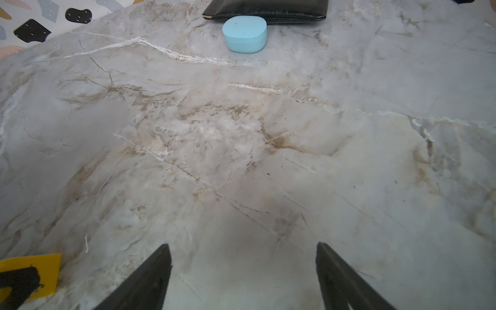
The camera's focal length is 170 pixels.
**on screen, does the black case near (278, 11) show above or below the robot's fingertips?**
above

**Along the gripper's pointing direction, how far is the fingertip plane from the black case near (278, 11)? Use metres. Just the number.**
0.219

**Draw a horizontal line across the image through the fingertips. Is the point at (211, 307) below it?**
yes

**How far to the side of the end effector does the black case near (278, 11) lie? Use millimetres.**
42 to the right

